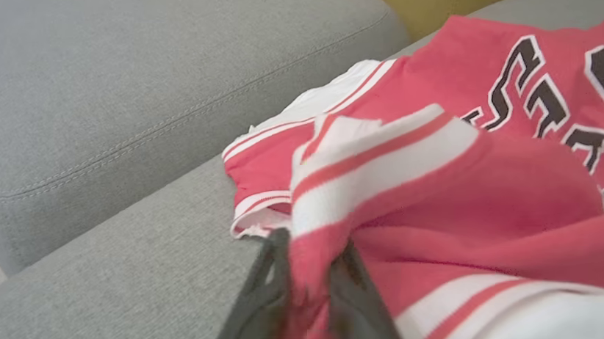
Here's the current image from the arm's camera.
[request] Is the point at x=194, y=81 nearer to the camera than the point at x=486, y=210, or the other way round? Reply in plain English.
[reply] Closer: the point at x=486, y=210
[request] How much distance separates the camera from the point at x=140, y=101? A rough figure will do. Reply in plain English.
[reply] Approximately 37 cm.
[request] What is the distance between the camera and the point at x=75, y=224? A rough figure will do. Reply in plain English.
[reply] That's 33 cm.
